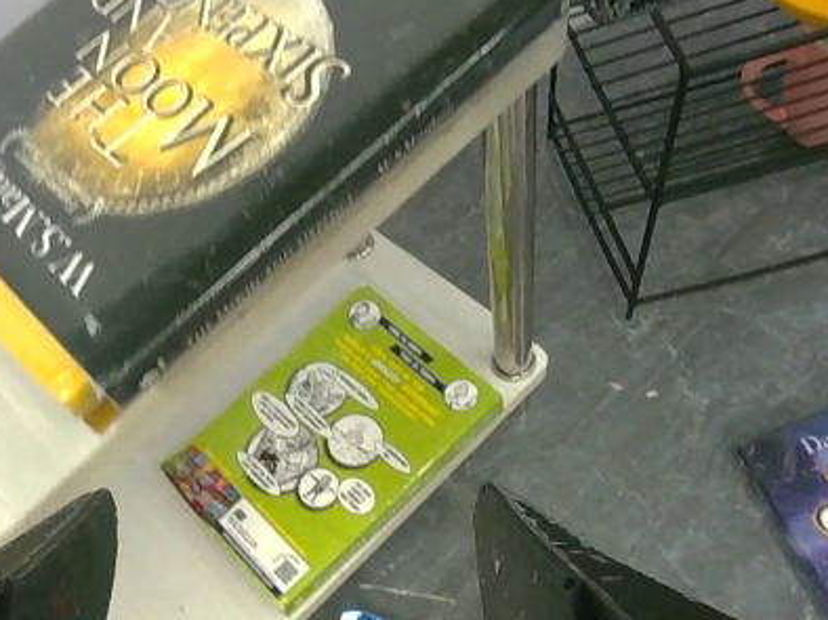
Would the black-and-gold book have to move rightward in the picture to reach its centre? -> yes
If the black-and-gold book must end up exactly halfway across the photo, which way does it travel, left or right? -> right
